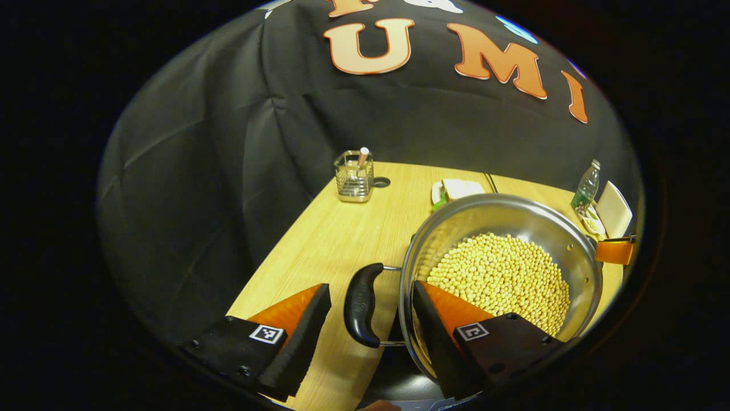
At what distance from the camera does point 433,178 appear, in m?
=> ~0.52 m
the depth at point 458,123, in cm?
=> ~46 cm
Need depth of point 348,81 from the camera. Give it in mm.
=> ~472 mm
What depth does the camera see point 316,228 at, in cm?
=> ~38 cm
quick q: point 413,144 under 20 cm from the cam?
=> nope
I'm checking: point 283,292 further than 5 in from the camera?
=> yep
